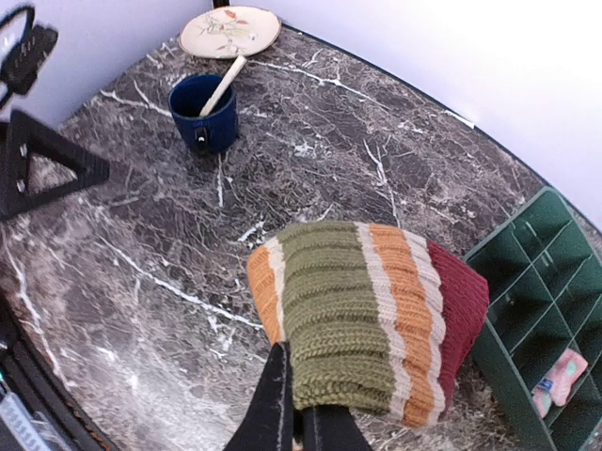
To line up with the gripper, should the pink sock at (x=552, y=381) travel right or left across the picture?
Left.
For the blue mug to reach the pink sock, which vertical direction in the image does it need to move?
Down.
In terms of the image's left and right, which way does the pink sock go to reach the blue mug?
Left.
